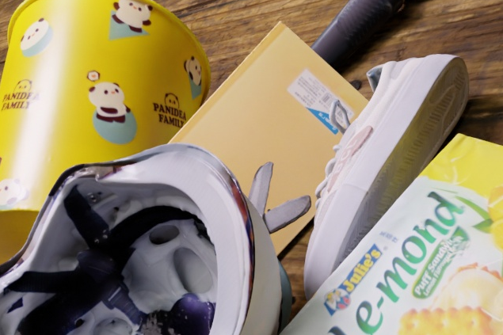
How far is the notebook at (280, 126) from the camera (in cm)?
65.9
